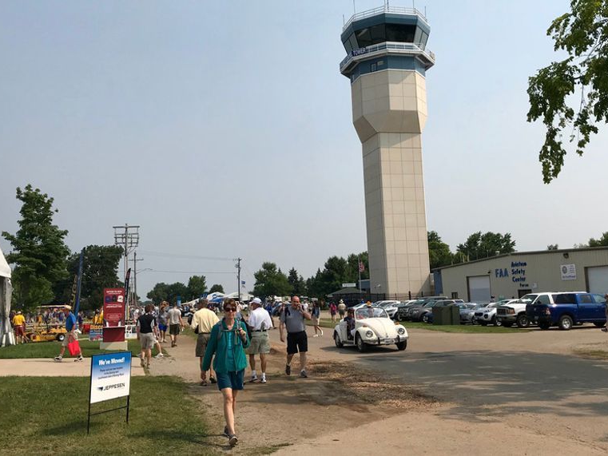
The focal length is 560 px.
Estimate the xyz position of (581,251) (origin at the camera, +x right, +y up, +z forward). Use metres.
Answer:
(20.40, -1.70, 41.76)

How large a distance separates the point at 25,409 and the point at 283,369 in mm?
6849

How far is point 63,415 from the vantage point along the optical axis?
8140 mm

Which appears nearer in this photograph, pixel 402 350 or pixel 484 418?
pixel 484 418

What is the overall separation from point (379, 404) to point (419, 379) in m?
2.80

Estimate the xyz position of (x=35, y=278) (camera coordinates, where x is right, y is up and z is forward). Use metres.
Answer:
(-15.68, -2.94, 32.56)

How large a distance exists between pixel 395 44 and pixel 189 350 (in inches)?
2120

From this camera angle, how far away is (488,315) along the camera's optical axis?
3236cm

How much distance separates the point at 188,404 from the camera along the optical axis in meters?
9.26

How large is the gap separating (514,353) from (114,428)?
12.4 m

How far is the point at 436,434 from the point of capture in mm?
6832

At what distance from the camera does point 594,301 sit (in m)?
26.7

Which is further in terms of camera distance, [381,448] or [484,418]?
[484,418]

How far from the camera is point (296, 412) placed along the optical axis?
862 cm

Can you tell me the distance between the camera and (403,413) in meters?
8.28

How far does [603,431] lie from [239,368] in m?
4.48

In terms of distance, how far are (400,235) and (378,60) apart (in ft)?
68.2

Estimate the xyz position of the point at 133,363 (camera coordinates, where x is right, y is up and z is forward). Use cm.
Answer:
(-479, -382, 1574)

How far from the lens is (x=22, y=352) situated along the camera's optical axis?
61.4ft

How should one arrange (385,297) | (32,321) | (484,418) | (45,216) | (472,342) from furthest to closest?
(385,297) → (32,321) → (45,216) → (472,342) → (484,418)

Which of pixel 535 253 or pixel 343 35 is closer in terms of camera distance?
pixel 535 253

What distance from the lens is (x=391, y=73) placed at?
2567 inches

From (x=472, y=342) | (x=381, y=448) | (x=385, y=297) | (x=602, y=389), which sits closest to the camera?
(x=381, y=448)
